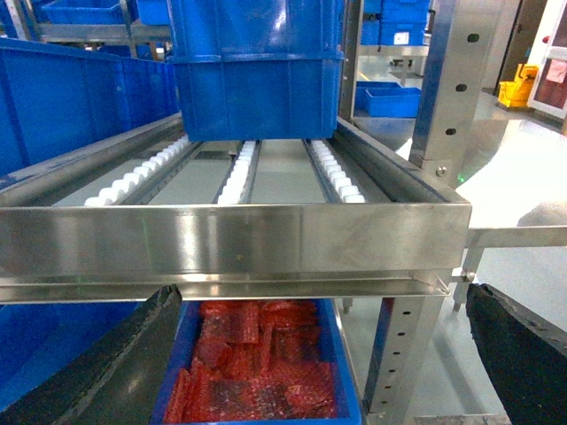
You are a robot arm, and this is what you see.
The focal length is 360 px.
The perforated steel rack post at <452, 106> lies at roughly 39.2 centimetres from the camera.
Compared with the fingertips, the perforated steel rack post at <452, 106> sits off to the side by 16.5 centimetres to the right.
